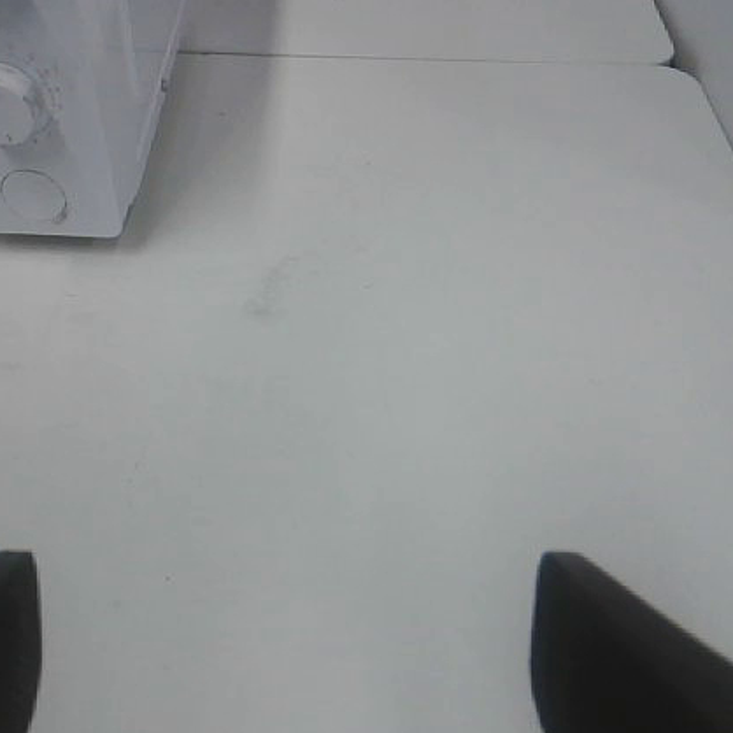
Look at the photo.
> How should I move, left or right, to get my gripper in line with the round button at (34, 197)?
From what I can see, left.
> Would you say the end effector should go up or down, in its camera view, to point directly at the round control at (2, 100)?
In the picture, up.
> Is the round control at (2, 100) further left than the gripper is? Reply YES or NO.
YES
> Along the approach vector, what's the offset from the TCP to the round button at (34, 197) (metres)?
Approximately 0.41 meters.
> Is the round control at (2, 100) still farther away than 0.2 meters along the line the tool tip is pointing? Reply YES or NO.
YES
